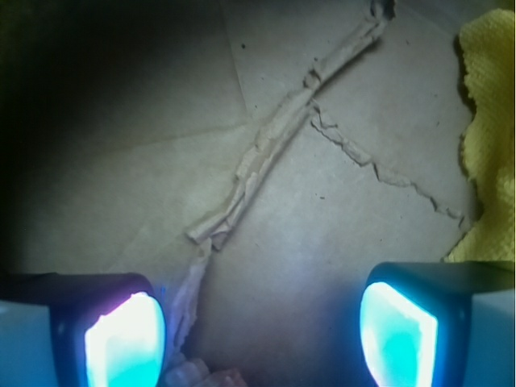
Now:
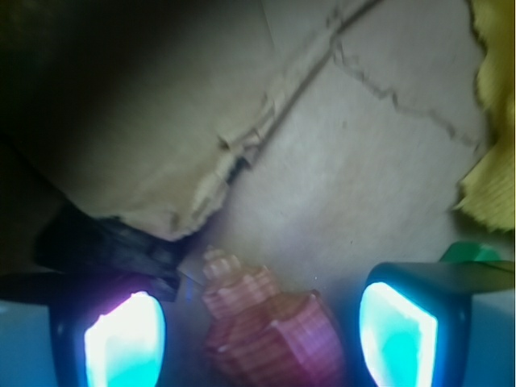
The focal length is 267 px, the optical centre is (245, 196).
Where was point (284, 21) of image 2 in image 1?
[257, 79]
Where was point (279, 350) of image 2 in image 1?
out of view
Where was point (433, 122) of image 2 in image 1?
[416, 193]
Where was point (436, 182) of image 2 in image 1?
[419, 259]
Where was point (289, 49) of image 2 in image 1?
[263, 112]
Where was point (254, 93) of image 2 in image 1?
[223, 162]
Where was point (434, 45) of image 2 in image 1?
[418, 107]
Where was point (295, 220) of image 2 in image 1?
[269, 306]
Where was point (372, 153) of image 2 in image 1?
[353, 229]
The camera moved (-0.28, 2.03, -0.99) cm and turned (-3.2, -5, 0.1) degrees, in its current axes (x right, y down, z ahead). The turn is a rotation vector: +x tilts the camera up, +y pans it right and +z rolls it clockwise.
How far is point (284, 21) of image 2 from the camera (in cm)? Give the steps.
In image 1: (257, 79)
Lens distortion: too large to triangulate
Depth by eye ≈ 9.3 cm
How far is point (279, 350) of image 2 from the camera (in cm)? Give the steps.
In image 1: out of view, so can't triangulate
Depth by eye ≈ 6.7 cm
